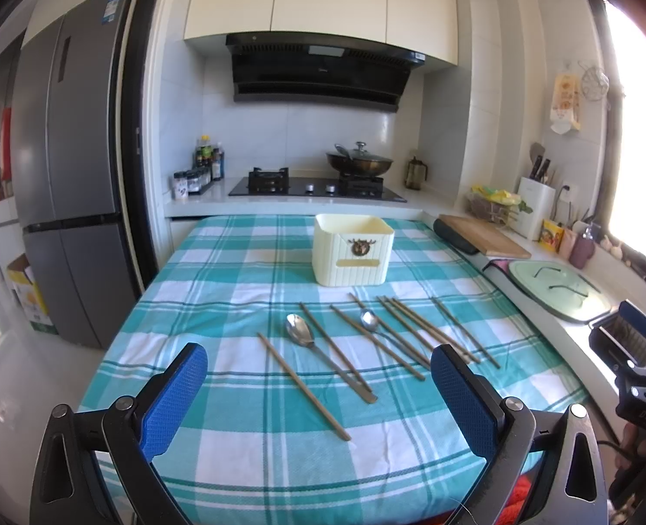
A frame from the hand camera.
Prompt: Distance of the counter located at (x=232, y=437) relative to the box located at (x=353, y=255)?
Response: ~41 centimetres

Prompt: Let me know the depth of the box located at (x=353, y=255).
Response: Estimated at 55 centimetres.

Prompt: Do you think the counter located at (x=232, y=437) or point (x=258, y=354) is closer to the camera?
Response: The counter located at (x=232, y=437) sits closer.

Prompt: What depth does the camera see point (x=362, y=113) at?
Response: About 135 centimetres.

Prompt: Please report the distance between the lens and point (x=306, y=390).
Response: Approximately 34 centimetres.

Prompt: What's the camera's distance to point (x=208, y=309)?
Response: I'd say 47 centimetres.

